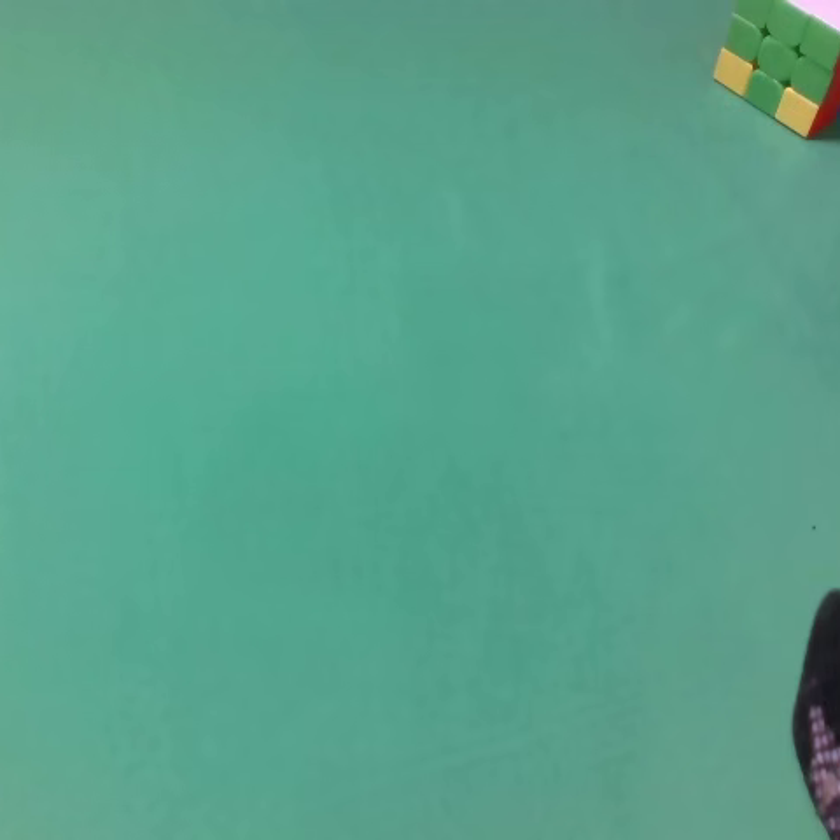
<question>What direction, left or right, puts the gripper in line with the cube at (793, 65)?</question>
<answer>Right</answer>
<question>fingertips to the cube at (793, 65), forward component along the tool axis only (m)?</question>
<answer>~0.375 m</answer>
